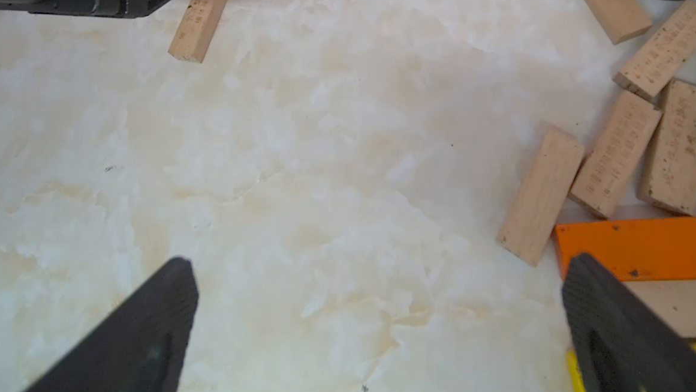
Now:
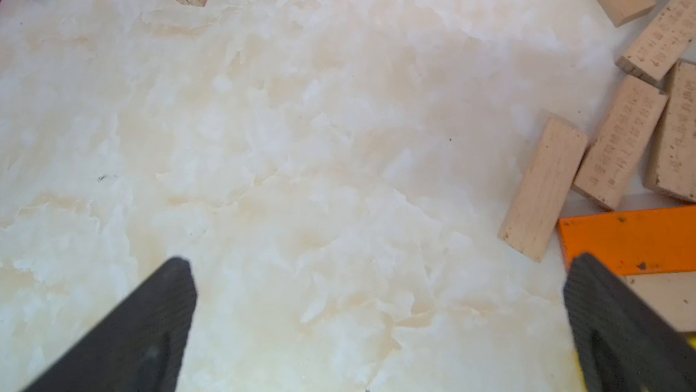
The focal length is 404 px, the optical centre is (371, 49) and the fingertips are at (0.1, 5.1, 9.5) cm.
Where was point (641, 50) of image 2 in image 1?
[637, 68]
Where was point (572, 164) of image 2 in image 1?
[569, 173]
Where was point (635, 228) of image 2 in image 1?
[627, 236]
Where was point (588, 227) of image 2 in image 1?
[583, 234]
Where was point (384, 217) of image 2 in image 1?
[386, 217]
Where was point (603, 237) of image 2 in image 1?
[597, 244]
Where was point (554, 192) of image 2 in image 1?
[551, 199]
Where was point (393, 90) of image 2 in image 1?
[398, 96]
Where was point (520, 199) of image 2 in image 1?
[518, 205]
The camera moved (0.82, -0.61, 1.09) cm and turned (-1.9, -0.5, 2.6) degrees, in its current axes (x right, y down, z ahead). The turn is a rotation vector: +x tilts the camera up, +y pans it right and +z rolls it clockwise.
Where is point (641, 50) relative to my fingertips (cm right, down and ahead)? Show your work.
Match in image 1: (637, 68)
Lens distortion: small
With the camera's turn undone = (637, 68) rotated by (1.9, 0.5, -2.6) degrees = (642, 42)
Parallax in y = 42 - 50 = -8 px, too small to triangulate
Estimated depth ≈ 25.8 cm
Right of the camera = (x - centre x) * depth / focal length = (641 - 371) * 25.8 / 404 = 17.2 cm
Down from the camera = (y - centre y) * depth / focal length = (50 - 49) * 25.8 / 404 = 0.1 cm
From the fingertips = (right, down, depth) - fingertips = (17.2, 0.1, 25.8) - (0.1, 5.1, 9.5) = (17.1, -5.0, 16.3) cm
Between the fingers? no
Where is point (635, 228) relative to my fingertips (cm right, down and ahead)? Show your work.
Match in image 1: (627, 236)
Lens distortion: small
With the camera's turn undone = (627, 236) rotated by (1.9, 0.5, -2.6) degrees = (636, 209)
Parallax in y = 209 - 228 = -19 px
Pixels from centre = 209 - 49 = 160 px
Depth = (focal length * move down - pixels from centre * move ahead) / parallax = (404 * (-0.61) - 160 * 1.09) / (-19) = (-246.44 - 174.4) / (-19) = -420.84 / (-19) = 22.1 cm
Right of the camera ≈ 14.5 cm
Down from the camera ≈ 9.2 cm
From the fingertips = (right, down, depth) - fingertips = (14.5, 9.2, 22.1) - (0.1, 5.1, 9.5) = (14.4, 4.1, 12.6) cm
Between the fingers? no
